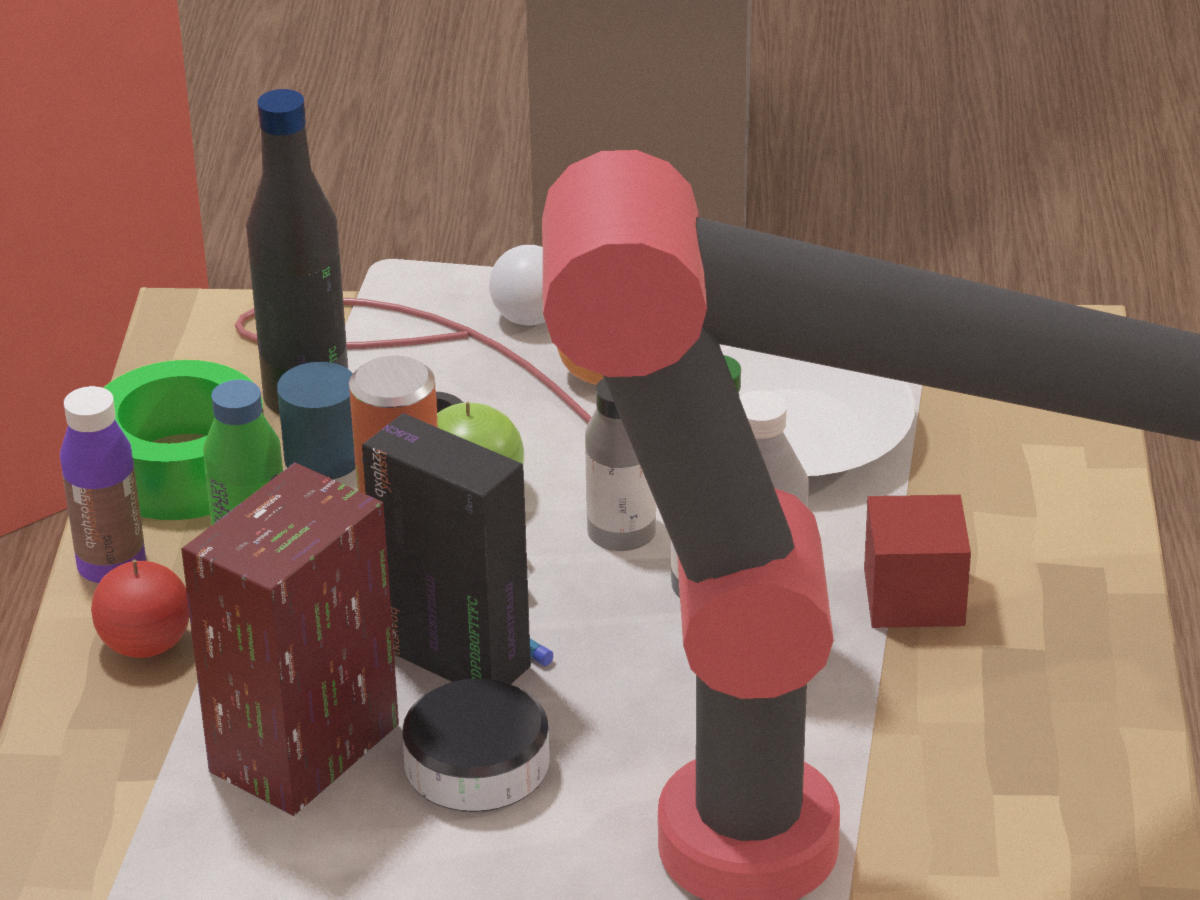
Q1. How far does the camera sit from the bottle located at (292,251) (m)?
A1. roughly 1.98 m

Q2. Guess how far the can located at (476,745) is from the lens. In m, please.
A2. roughly 1.75 m

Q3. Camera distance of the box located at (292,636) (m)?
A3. roughly 1.68 m

